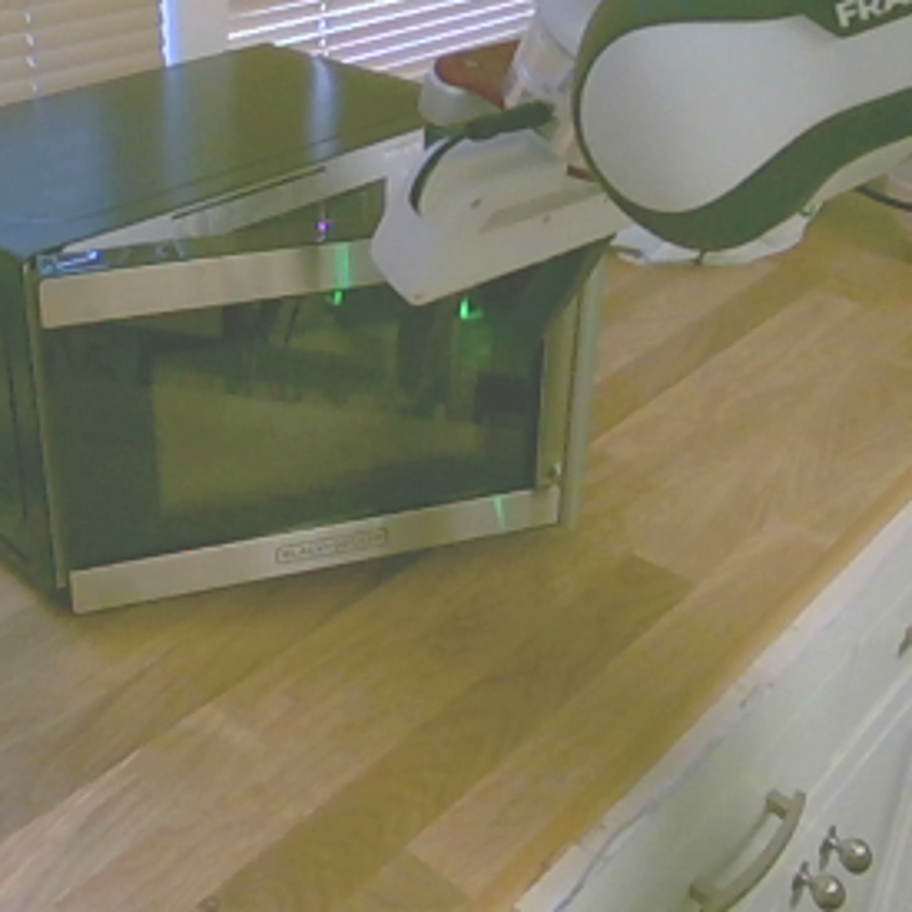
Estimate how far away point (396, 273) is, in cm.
60.2
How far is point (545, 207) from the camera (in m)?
0.619
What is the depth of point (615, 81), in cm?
45.0
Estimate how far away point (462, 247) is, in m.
0.593
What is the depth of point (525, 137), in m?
0.588
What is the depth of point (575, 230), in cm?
64.9
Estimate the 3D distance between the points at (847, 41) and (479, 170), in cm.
19.5
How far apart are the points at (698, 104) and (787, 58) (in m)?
0.031
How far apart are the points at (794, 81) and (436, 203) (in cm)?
19.3
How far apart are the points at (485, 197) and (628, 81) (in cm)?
13.6
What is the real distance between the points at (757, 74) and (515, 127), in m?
0.167
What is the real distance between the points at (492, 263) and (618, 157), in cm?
17.0
